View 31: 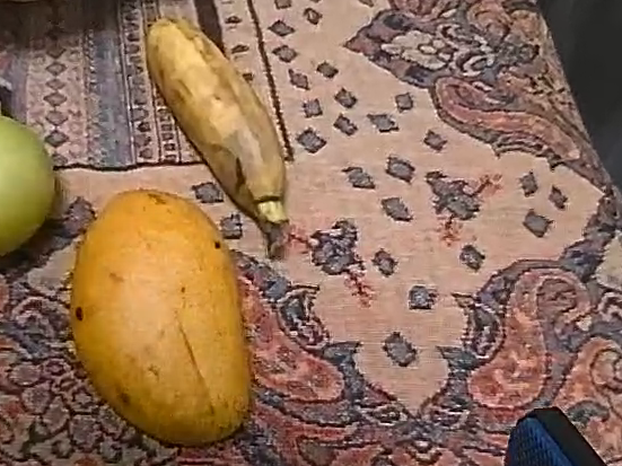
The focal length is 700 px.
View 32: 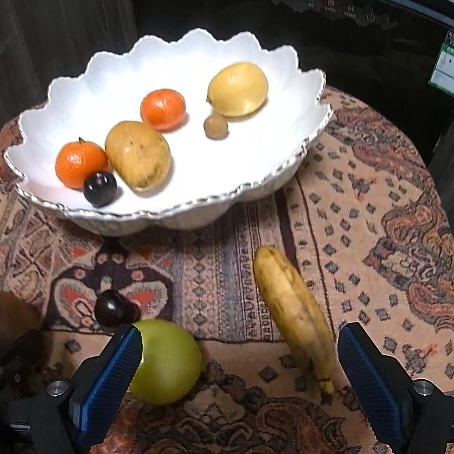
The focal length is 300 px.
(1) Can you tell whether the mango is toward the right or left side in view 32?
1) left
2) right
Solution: 1)
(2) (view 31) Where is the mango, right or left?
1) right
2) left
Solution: 2)
